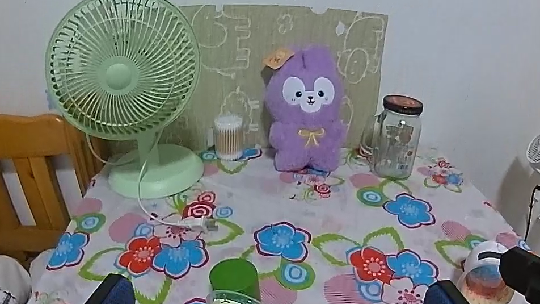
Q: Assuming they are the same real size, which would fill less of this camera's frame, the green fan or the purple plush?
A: the purple plush
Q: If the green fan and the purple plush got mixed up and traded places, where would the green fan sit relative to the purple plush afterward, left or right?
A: right
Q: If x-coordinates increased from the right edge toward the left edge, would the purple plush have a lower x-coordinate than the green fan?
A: yes
